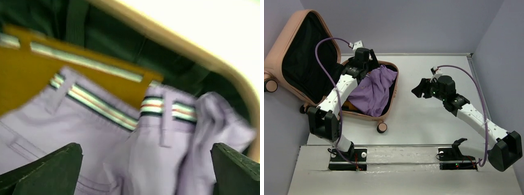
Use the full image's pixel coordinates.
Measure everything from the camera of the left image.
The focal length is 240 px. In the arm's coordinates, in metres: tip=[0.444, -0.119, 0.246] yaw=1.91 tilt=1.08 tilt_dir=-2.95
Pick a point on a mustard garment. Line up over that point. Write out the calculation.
Mustard garment: at (13, 69)
Spot straight below the gripper: (125, 153)
Error right in the picture ≈ -0.129 m
Error up in the picture ≈ 0.104 m
Picture right, in the arm's axes = (cos(yaw), sin(yaw)) = (cos(1.91), sin(1.91)) = (-0.333, 0.943)
Picture up, in the arm's axes = (-sin(yaw), cos(yaw)) = (-0.943, -0.333)
Move = error right · picture right + error up · picture up = -0.129 · (-0.333, 0.943) + 0.104 · (-0.943, -0.333) = (-0.055, -0.156) m
New position = tip + move = (0.444, -0.119) + (-0.055, -0.156) = (0.389, -0.275) m
Length of the move = √((-0.055)² + (-0.156)²) = 0.165 m
Already lined up (within 0.02 m)? 0.165 ≥ 0.02, so no
